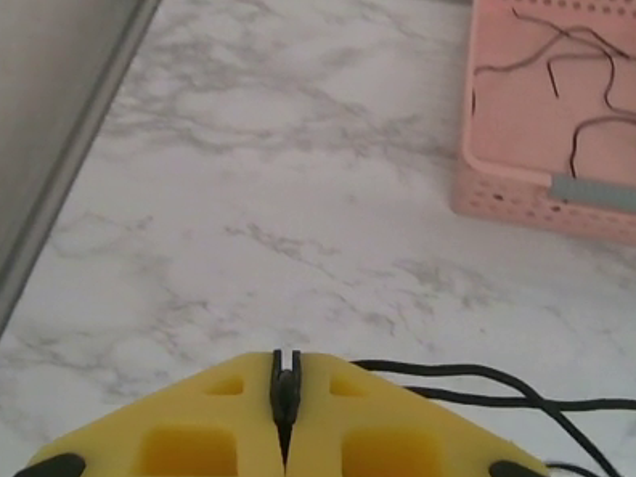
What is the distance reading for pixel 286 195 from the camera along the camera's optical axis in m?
0.54

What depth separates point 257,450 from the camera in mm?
68

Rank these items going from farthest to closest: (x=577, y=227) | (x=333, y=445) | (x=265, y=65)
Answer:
1. (x=265, y=65)
2. (x=577, y=227)
3. (x=333, y=445)

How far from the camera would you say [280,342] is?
1.553 ft

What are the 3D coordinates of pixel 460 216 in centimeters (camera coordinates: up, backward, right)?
(2.0, -53.8, 11.9)

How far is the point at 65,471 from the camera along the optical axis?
63 mm

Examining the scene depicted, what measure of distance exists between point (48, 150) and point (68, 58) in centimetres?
10.5

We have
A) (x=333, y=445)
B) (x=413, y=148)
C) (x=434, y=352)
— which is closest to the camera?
(x=333, y=445)

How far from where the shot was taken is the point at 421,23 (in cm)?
65.7

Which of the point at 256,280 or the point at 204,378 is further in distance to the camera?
the point at 256,280

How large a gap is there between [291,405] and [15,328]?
0.45m

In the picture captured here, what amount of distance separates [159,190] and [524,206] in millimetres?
302

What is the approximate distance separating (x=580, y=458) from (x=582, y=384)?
52 millimetres

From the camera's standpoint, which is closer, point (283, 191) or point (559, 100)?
point (283, 191)

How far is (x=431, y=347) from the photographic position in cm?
47.8

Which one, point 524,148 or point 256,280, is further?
point 524,148

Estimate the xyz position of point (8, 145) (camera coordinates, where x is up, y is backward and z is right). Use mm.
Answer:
(81, -528, -271)

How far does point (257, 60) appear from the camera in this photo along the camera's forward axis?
0.62 m

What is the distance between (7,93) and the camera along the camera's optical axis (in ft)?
1.68

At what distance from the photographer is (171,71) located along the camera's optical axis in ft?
1.99

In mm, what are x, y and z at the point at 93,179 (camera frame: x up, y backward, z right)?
(52, -539, -198)

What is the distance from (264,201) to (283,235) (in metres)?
0.04

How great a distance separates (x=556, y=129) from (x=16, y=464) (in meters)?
0.52
